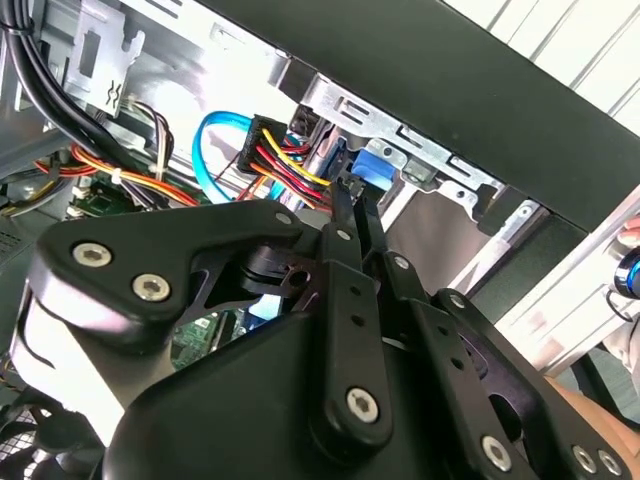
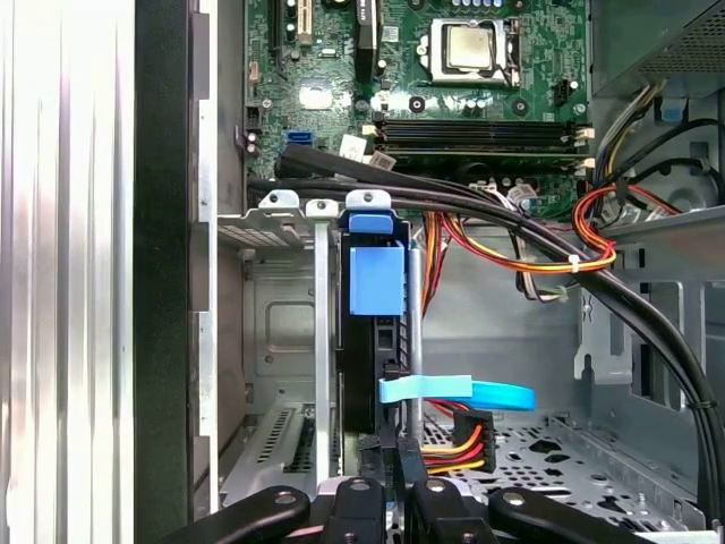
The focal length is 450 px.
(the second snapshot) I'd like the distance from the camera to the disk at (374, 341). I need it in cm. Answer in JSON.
{"result_cm": 17.6}
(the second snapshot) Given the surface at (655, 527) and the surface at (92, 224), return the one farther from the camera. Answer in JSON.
{"result": "surface at (655, 527)"}
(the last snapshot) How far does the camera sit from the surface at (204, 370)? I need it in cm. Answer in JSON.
{"result_cm": 15.9}
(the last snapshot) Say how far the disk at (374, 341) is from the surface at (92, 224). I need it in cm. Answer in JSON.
{"result_cm": 10.7}
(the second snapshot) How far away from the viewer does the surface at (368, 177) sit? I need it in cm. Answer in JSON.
{"result_cm": 24.4}
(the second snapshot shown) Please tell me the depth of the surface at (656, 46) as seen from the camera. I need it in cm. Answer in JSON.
{"result_cm": 26.5}
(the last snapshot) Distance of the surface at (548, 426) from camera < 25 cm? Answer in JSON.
{"result": false}
